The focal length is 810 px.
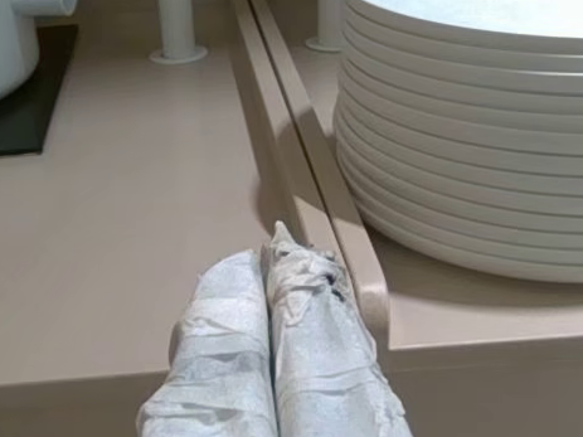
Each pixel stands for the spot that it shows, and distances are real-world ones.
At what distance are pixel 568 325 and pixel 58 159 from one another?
0.341 metres

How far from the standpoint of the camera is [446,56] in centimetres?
37.4

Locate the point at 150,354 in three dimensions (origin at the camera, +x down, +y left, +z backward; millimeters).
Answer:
(63, 66, -367)

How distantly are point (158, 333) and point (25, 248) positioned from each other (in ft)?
0.378

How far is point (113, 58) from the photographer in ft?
2.358

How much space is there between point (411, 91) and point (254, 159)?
0.167 meters

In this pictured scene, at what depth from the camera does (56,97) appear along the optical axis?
643 mm

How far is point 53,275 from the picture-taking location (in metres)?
0.426

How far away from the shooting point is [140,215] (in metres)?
0.479

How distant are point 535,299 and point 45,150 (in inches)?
13.41

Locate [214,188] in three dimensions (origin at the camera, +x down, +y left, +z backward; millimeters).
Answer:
(-18, 49, -506)

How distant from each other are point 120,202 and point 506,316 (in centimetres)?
24.0

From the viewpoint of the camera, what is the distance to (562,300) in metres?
0.392

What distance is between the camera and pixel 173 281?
1.372ft

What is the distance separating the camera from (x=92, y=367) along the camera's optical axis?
36.0 cm

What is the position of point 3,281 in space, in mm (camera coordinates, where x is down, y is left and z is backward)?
(33, 155, -419)

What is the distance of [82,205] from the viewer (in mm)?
489

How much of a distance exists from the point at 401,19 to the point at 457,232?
10.3cm
